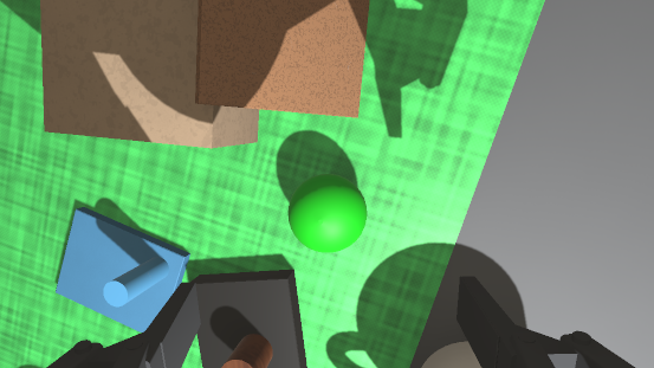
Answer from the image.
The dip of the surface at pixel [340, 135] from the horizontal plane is 0 degrees.
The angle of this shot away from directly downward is 12 degrees.
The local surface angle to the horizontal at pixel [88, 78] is 0 degrees.
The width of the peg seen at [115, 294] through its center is 15 millimeters.
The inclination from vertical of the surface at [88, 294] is 90 degrees.
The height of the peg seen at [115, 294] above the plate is 44 millimeters.
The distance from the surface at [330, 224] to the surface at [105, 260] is 162 millimeters.
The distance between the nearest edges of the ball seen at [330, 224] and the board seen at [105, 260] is 78 millimeters.
